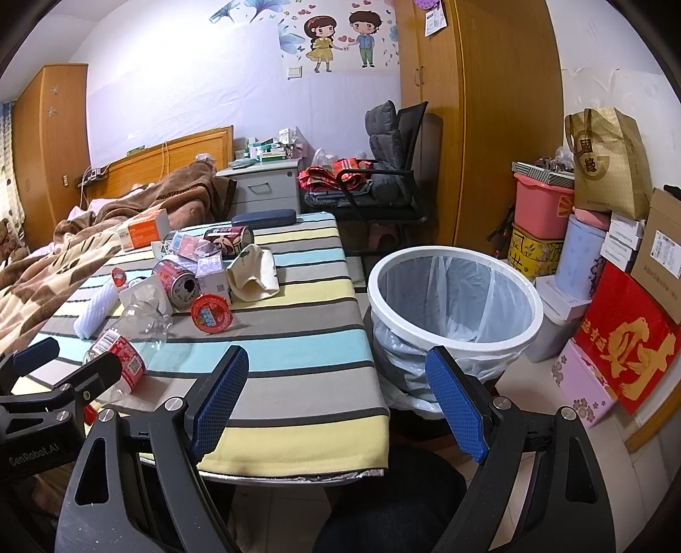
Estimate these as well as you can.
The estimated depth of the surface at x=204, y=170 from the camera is 1063 millimetres.
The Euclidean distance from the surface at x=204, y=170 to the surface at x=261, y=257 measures 1000 millimetres.
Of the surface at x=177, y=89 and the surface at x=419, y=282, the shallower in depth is the surface at x=419, y=282.
